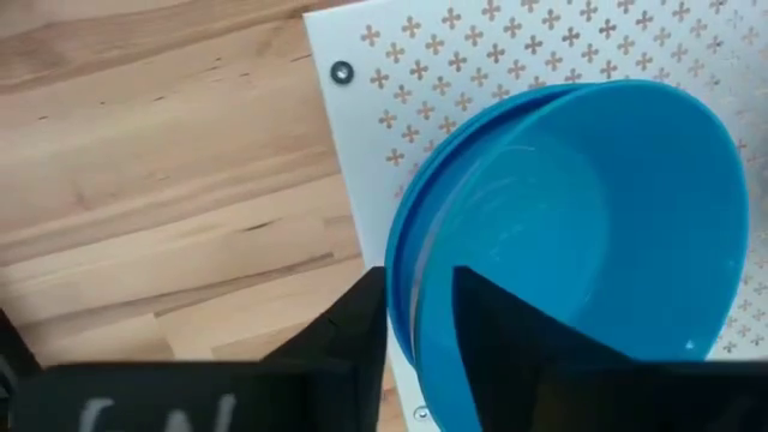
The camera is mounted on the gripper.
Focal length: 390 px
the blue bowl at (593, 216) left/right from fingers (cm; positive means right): 7.9
